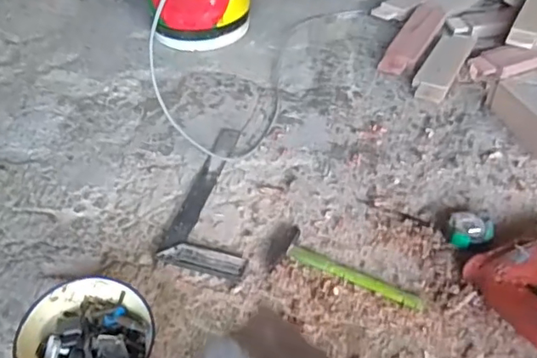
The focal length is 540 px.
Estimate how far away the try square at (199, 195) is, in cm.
100.7
